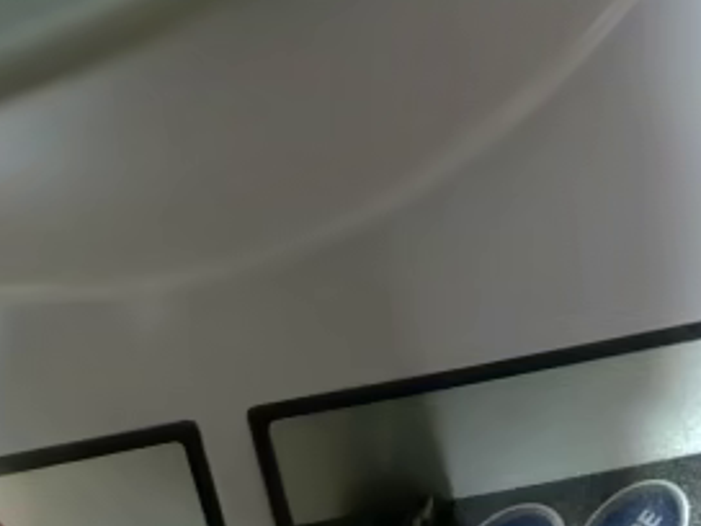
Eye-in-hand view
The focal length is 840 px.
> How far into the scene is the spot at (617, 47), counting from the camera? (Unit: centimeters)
8.3 centimeters.
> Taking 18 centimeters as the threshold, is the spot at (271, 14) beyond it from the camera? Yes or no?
No.
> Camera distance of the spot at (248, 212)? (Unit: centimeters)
8.3 centimeters.
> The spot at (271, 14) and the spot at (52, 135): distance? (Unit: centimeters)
2.5 centimeters.
